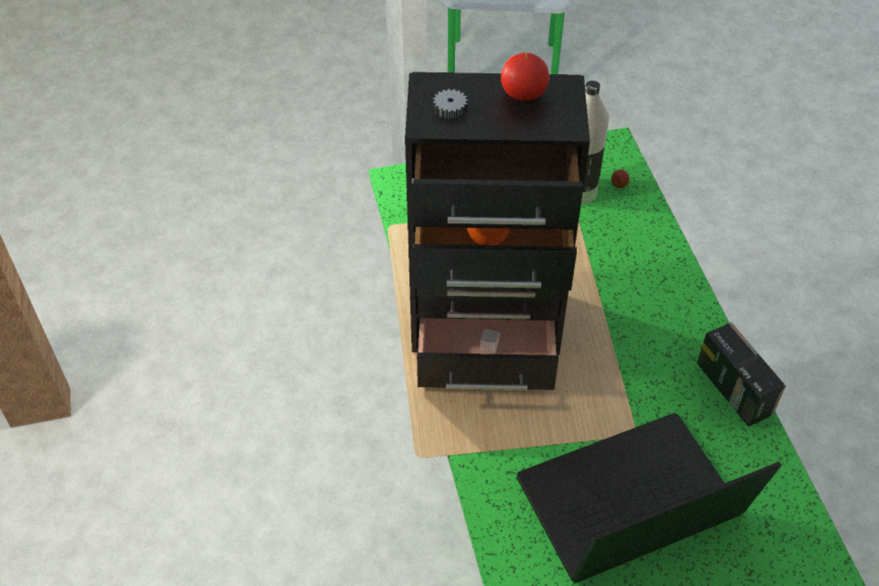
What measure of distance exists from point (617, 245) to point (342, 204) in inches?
62.05

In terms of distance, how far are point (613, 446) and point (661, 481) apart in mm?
110

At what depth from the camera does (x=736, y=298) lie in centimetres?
351.2

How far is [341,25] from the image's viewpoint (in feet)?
14.57

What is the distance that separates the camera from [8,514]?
301.6 cm

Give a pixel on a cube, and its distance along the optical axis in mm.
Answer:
(489,341), 2175 mm

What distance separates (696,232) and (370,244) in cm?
110.9

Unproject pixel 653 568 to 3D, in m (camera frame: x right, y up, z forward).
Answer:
(0.376, -0.484, 1.911)

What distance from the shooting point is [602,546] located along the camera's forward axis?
68.89 inches

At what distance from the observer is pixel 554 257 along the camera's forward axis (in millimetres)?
1792

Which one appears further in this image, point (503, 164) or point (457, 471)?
point (457, 471)

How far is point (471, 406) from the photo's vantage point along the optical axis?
6.980 ft

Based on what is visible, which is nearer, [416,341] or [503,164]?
[503,164]

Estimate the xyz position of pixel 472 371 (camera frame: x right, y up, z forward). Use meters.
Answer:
(0.064, -0.151, 2.097)

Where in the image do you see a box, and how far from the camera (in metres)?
[740,374], 2.056 metres

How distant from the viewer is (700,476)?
2015mm

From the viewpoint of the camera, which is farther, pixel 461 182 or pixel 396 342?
pixel 396 342

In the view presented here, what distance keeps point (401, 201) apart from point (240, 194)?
57.78 inches

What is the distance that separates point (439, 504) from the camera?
303.4 cm
